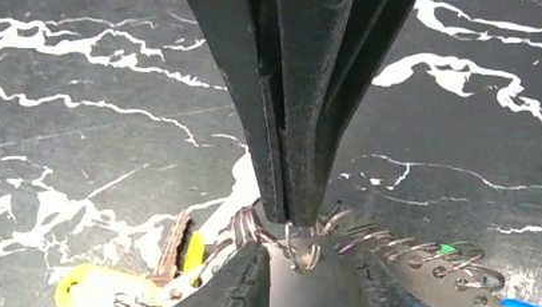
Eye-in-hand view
What is the depth value of the point at <458, 36>?
(a) 0.568 m
(b) 0.294 m
Answer:
(b)
Depth reading at the point at <36, 266>?
(a) 0.482 m
(b) 0.250 m
Answer:
(b)
what is distance of the point at <350, 68> to the camera
(a) 0.158 m
(b) 0.112 m
Answer:
(a)
Between the point at <208, 235> and the point at <35, 84>, how much farther out is the latter?
(a) 0.157 m
(b) 0.098 m
(c) 0.253 m
(d) 0.061 m
Answer:
(d)
For this image, determine the depth of the point at <226, 199>.
(a) 0.117 m
(b) 0.256 m
Answer:
(b)
Quick one: depth of the point at <501, 90>?
(a) 0.194 m
(b) 0.272 m
(c) 0.535 m
(d) 0.382 m
Answer:
(b)
